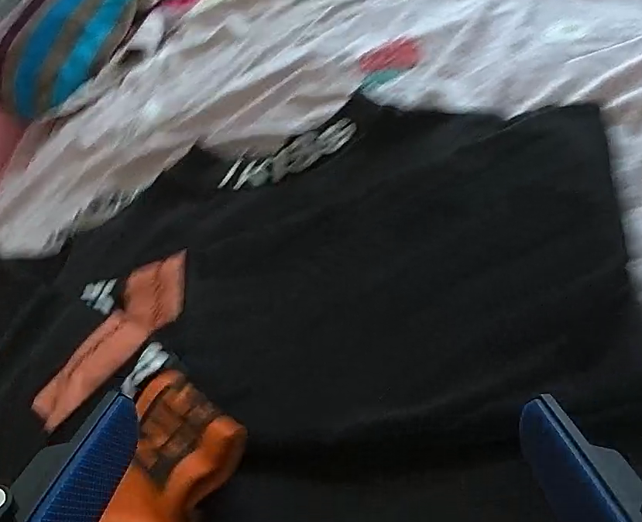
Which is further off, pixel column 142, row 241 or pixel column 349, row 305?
Pixel column 142, row 241 is farther.

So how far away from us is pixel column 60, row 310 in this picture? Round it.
Looks like 27 cm.

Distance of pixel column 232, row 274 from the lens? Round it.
It's 25 cm away.

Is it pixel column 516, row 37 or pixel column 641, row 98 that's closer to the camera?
Looks like pixel column 641, row 98.

